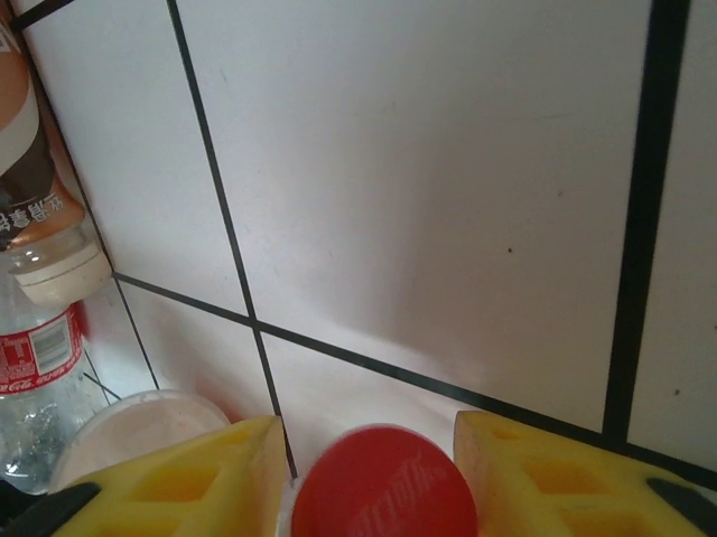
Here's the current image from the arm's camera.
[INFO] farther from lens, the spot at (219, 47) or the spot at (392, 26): spot at (219, 47)
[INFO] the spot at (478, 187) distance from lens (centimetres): 7.5
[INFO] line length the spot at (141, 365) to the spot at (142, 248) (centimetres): 8.6
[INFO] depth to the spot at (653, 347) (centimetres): 6.7
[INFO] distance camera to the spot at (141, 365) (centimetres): 22.7
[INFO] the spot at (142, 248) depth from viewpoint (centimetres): 16.9
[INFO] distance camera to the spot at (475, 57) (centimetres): 6.7
